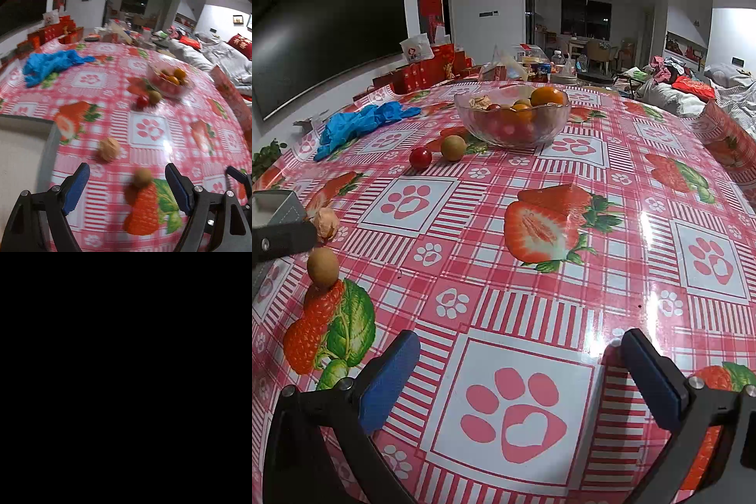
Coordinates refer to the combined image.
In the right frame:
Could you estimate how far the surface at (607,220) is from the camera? about 15.9cm
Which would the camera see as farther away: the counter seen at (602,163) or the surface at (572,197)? the counter seen at (602,163)
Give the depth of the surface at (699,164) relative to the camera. about 22.3cm
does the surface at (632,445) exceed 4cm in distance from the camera yes
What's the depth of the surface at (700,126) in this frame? about 30.1cm
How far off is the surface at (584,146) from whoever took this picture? about 23.2cm
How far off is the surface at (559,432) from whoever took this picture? about 8.1cm
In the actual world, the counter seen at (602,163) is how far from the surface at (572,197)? about 7.2cm
